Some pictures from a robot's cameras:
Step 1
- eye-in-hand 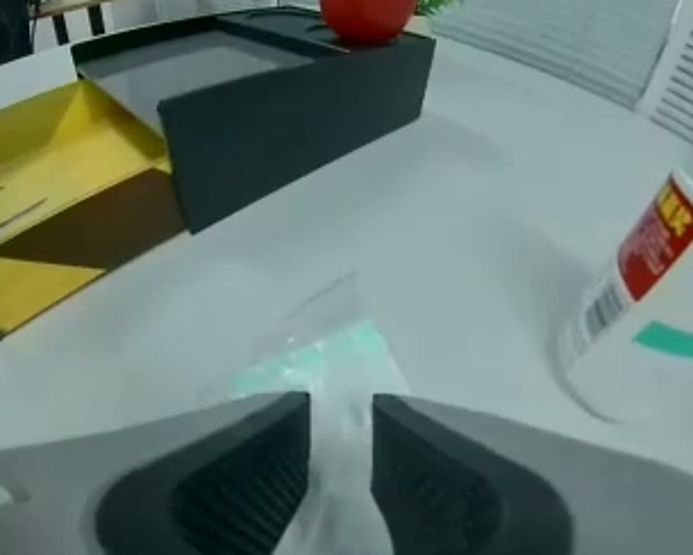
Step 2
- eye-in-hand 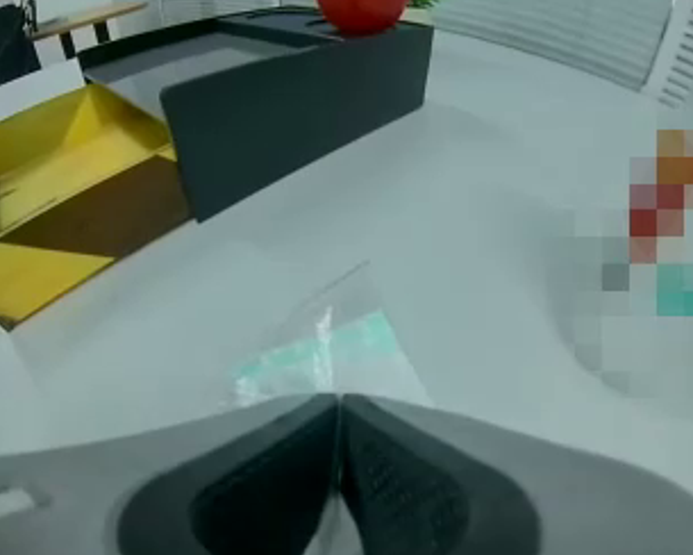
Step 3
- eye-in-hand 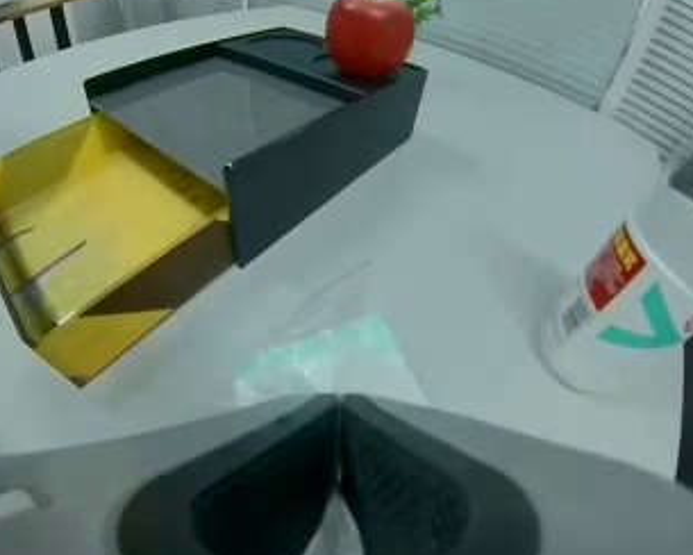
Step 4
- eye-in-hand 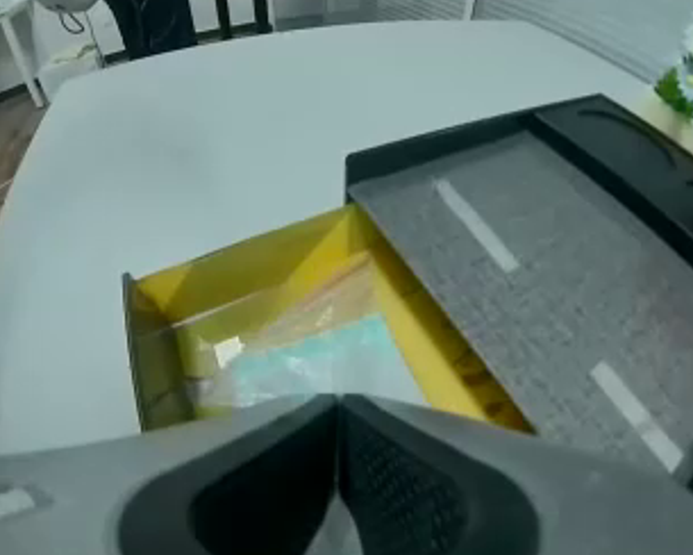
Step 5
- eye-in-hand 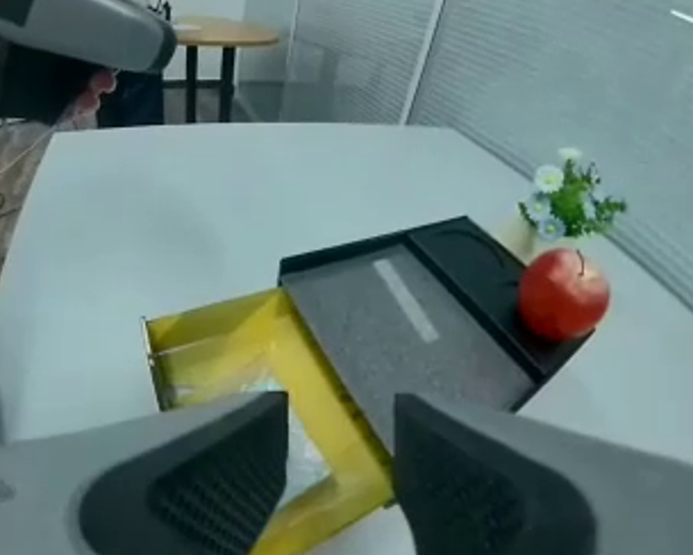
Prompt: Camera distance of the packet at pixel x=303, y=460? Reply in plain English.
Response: I'd estimate 24.8 centimetres.

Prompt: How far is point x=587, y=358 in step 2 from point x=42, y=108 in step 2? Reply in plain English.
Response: Somewhere around 41.0 centimetres.

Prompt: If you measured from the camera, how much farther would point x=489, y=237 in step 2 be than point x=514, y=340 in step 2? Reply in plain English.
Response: by 4.2 centimetres

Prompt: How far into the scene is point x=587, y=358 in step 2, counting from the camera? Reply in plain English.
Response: I'd estimate 13.2 centimetres.

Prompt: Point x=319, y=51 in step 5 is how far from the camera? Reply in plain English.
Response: 148.1 centimetres or so.

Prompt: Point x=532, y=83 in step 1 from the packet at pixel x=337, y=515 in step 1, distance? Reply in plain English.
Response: I get 64.2 centimetres.

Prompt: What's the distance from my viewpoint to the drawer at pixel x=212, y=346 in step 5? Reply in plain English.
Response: Depth: 29.7 centimetres.

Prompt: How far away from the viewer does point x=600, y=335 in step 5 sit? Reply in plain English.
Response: About 43.0 centimetres from the camera.

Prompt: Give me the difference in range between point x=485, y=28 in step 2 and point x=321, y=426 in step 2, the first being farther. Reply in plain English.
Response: It's 50.1 centimetres farther away.

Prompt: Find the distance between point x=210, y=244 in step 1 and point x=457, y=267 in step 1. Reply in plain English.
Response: Approximately 14.1 centimetres.

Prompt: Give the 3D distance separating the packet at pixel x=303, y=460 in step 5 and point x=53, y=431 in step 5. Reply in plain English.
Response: Roughly 19.5 centimetres.

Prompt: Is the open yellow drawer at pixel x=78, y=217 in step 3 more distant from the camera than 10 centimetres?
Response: yep

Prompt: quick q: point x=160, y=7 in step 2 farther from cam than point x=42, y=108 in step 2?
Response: yep

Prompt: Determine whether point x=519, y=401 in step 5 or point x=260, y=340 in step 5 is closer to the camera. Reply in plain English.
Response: Point x=519, y=401 in step 5 is nearer.

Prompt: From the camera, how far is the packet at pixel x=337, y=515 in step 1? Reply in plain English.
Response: Looks like 11.2 centimetres.

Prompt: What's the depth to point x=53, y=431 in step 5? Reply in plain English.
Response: 21.1 centimetres or so.

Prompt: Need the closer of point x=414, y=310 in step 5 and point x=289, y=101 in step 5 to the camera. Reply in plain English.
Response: Going with point x=414, y=310 in step 5.

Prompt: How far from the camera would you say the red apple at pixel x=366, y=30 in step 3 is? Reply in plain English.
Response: 22.7 centimetres.

